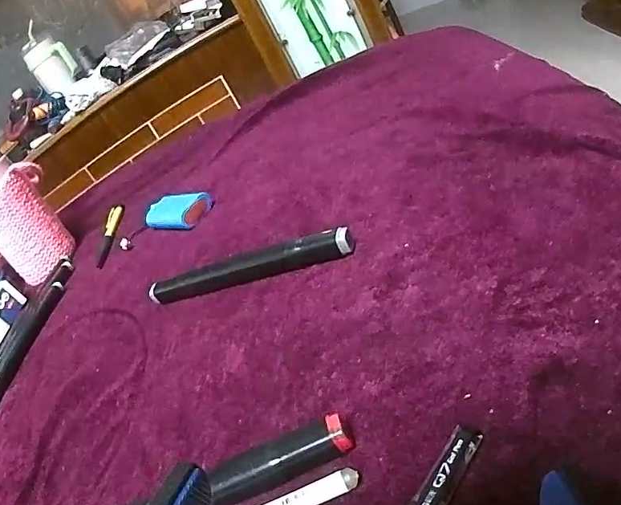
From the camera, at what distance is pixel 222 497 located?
0.554 feet

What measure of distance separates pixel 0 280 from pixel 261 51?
32.17 inches

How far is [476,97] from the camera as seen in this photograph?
347 mm

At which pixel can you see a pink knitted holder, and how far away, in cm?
[22,221], 46.4 cm

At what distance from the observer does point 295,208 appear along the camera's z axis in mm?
337

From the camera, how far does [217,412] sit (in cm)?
22.0

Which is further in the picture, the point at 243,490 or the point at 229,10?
the point at 229,10

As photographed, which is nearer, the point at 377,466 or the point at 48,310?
the point at 377,466

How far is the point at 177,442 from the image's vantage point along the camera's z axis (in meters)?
0.216

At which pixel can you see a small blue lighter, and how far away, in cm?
(178, 209), 40.1 cm

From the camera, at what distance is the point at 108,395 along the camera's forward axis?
275 mm

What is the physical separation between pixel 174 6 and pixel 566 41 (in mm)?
2134

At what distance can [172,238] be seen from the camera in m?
0.403

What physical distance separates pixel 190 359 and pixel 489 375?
163 mm

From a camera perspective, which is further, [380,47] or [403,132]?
[380,47]

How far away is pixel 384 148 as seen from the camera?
348 millimetres

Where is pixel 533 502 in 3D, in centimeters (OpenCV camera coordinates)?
(6.6, 7.4, 12.2)

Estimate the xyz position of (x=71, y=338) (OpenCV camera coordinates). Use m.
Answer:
(-0.195, 0.061, 0.362)

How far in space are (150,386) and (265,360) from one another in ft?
0.259

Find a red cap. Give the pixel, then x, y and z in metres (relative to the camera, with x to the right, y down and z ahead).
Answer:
[339, 433], at (0.010, 0.063, 0.165)
